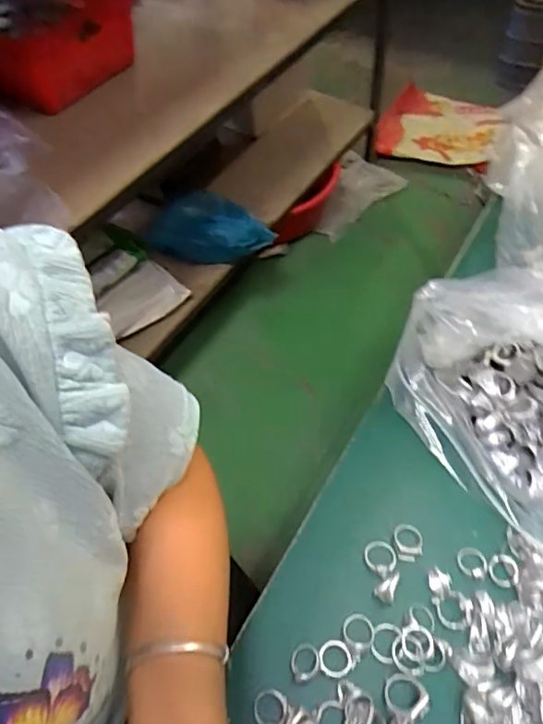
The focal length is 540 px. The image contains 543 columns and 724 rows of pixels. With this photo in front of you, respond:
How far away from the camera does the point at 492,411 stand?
0.441 meters

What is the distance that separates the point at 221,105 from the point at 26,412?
921 mm

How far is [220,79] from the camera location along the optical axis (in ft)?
3.415

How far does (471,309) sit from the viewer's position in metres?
0.388

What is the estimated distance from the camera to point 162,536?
342mm

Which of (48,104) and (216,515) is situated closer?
(216,515)

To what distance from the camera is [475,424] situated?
18.06 inches

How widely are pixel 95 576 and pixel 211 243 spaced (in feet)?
3.437

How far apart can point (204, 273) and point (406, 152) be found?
2.999 ft

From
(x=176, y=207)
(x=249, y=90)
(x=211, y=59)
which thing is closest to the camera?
(x=249, y=90)

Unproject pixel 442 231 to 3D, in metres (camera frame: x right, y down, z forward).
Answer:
(0.494, -0.377, 1.547)

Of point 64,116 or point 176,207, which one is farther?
point 176,207

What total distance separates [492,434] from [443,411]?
0.143 ft

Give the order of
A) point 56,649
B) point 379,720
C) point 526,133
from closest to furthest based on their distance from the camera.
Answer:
point 56,649 < point 379,720 < point 526,133

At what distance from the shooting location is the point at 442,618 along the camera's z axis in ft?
1.269

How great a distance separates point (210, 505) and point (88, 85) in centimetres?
96.4

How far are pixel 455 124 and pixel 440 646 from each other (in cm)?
177.4

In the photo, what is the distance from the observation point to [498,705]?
13.30 inches

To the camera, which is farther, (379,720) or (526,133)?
(526,133)

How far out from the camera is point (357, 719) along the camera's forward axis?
0.342 meters

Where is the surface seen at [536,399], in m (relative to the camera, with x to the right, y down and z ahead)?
(0.221, 0.031, 0.446)

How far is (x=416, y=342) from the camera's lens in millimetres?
471

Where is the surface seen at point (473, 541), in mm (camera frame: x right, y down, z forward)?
(159, 142, 423)
